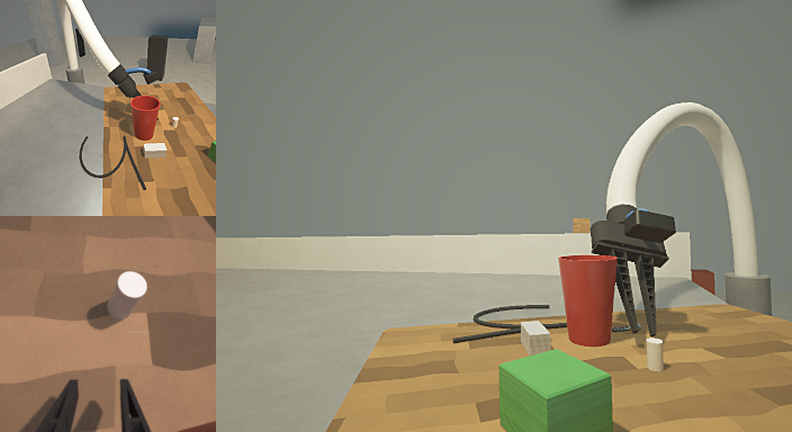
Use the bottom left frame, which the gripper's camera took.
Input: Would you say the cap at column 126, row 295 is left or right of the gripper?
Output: Right
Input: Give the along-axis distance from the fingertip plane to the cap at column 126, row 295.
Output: 23 mm
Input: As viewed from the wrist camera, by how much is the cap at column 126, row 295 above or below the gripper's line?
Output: 39 mm up
